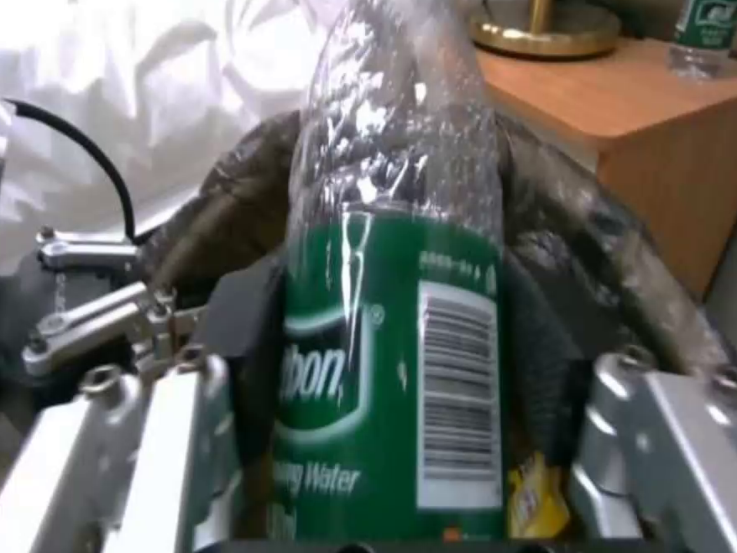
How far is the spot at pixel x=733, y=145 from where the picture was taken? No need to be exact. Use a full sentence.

The range from the camera to the spot at pixel x=733, y=145 is 19 in.

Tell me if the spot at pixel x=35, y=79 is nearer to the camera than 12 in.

No

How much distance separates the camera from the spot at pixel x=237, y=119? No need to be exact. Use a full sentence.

The distance from the camera to the spot at pixel x=237, y=119 is 20 in.

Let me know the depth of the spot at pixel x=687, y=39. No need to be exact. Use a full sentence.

The spot at pixel x=687, y=39 lies at roughly 19 in from the camera.

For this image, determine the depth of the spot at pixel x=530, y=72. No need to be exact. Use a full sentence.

The spot at pixel x=530, y=72 appears at a camera distance of 20 in.

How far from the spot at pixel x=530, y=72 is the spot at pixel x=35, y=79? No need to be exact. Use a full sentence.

Measured in 3D, the distance from the spot at pixel x=35, y=79 to the spot at pixel x=530, y=72 is 22 in.

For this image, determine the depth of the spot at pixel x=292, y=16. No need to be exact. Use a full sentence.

The spot at pixel x=292, y=16 sits 19 in from the camera.

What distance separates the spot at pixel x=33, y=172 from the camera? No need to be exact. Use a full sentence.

The spot at pixel x=33, y=172 appears at a camera distance of 17 in.

